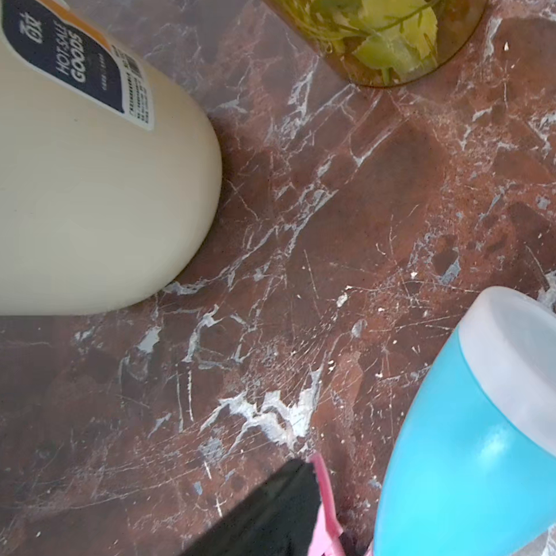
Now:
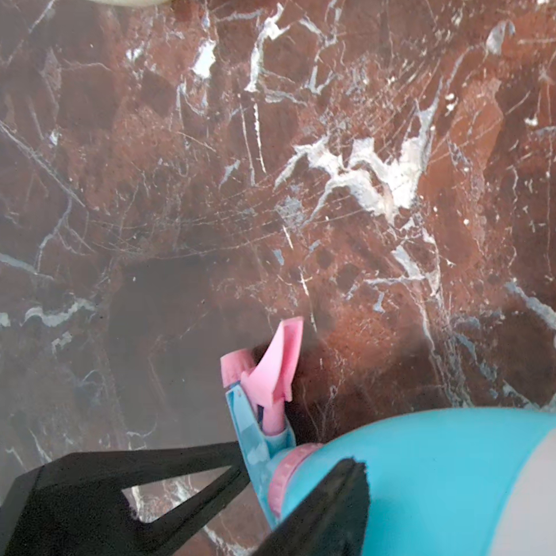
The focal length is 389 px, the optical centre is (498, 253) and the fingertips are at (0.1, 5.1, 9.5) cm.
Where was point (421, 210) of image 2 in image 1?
[313, 437]
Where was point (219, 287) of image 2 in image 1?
[136, 525]
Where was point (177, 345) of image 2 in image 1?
out of view
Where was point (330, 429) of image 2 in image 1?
out of view
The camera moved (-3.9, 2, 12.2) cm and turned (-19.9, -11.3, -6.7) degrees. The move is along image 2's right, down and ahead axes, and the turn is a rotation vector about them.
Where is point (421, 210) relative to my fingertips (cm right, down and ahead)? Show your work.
In image 1: (313, 437)
Lens distortion: small, but non-square pixels can throw off triangulation
Estimated depth: about 16.1 cm
Right of the camera = (x - centre x) * depth / focal length = (421 - 498) * 16.1 / 389 = -3.2 cm
Down from the camera = (y - centre y) * depth / focal length = (210 - 253) * 16.1 / 389 = -1.8 cm
From the fingertips = (right, down, depth) - fingertips = (-3.2, -1.8, 16.1) - (0.1, 5.1, 9.5) = (-3.3, -6.9, 6.6) cm
Is that point where the fingertips would close? no
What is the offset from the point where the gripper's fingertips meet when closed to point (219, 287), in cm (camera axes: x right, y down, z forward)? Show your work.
In image 1: (136, 525)
Lens distortion: small, but non-square pixels can throw off triangulation
Estimated depth: about 21.6 cm
Right of the camera = (x - centre x) * depth / focal length = (219 - 498) * 21.6 / 389 = -15.5 cm
Down from the camera = (y - centre y) * depth / focal length = (287 - 253) * 21.6 / 389 = 1.9 cm
From the fingertips = (right, down, depth) - fingertips = (-15.5, 1.9, 21.6) - (0.1, 5.1, 9.5) = (-15.6, -3.2, 12.1) cm
Is that point where the fingertips would close? no
